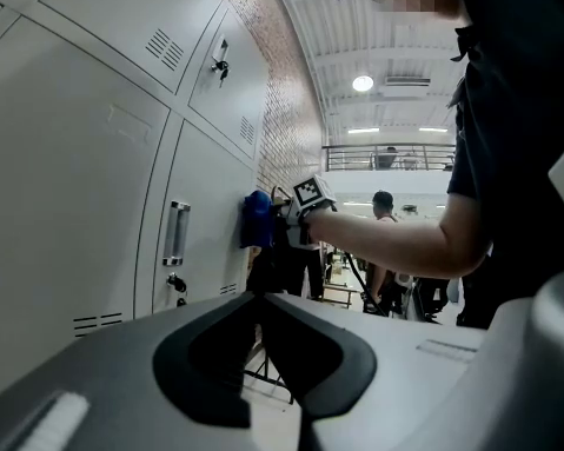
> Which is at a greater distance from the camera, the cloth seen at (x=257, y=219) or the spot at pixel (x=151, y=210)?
The cloth seen at (x=257, y=219)
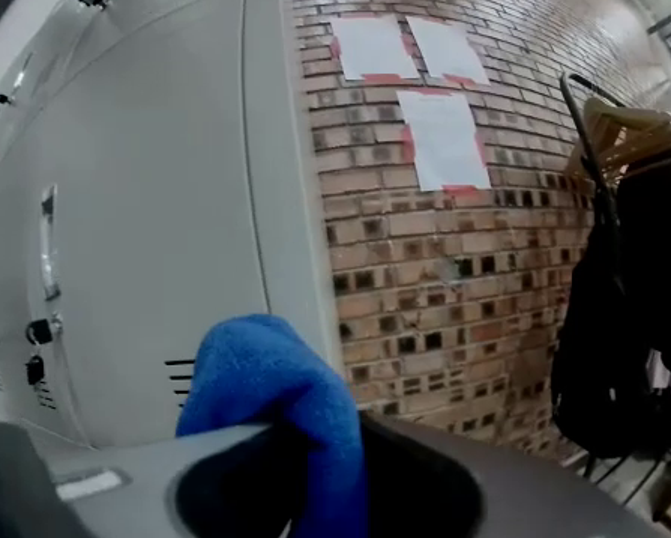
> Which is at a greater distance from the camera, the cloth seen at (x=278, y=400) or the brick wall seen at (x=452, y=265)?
The brick wall
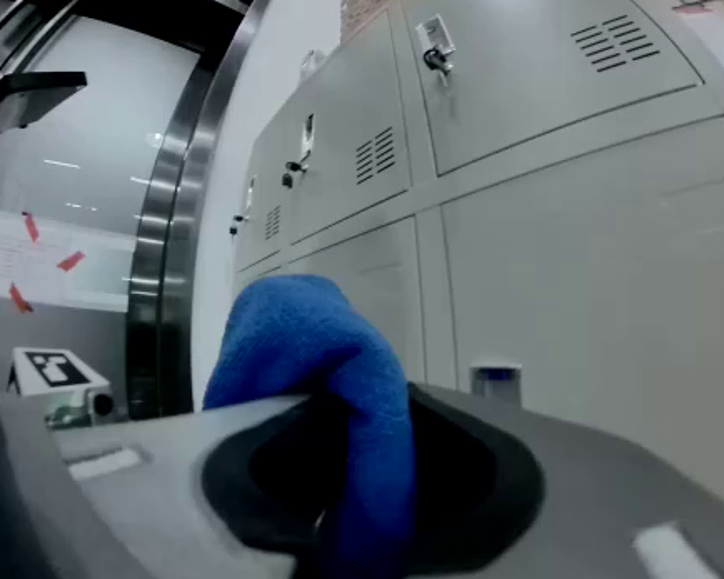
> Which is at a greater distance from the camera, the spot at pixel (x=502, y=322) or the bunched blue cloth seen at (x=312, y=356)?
The spot at pixel (x=502, y=322)
